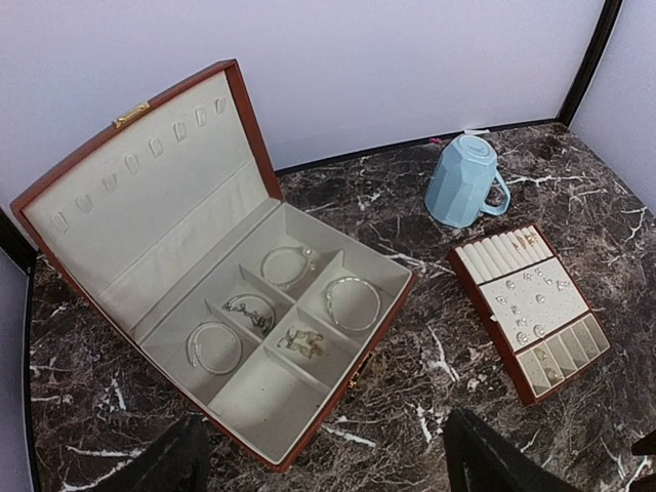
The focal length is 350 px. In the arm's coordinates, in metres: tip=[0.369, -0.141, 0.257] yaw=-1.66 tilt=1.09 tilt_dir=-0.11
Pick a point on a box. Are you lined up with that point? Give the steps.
Box: at (258, 308)
Spot straight below the gripper: (315, 469)
Error right in the image ≈ -0.062 m
Error up in the image ≈ 0.169 m
Image right, in the arm's axes = (cos(yaw), sin(yaw)) = (cos(-1.66), sin(-1.66)) = (-0.089, -0.996)
Image up, in the arm's axes = (-sin(yaw), cos(yaw)) = (0.996, -0.089)
Move = error right × image right + error up × image up = -0.062 × (-0.089, -0.996) + 0.169 × (0.996, -0.089) = (0.174, 0.047) m
New position = tip + move = (0.369, -0.141) + (0.174, 0.047) = (0.543, -0.094) m
Length of the move = √(0.174² + 0.047²) = 0.180 m
Lined up (within 0.02 m)? 0.180 ≥ 0.02, so no
